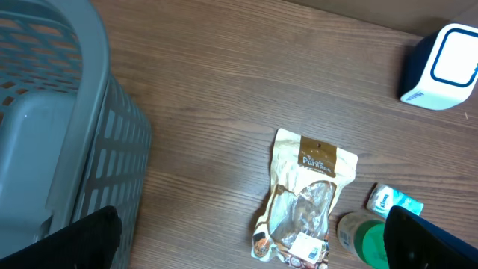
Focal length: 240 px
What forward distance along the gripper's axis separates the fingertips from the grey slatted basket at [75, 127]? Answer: roughly 7.0cm
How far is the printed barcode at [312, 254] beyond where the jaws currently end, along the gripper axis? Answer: roughly 19.3cm
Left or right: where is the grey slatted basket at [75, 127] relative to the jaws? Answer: left
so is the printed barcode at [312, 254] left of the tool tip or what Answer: no
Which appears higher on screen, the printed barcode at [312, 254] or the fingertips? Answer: the fingertips
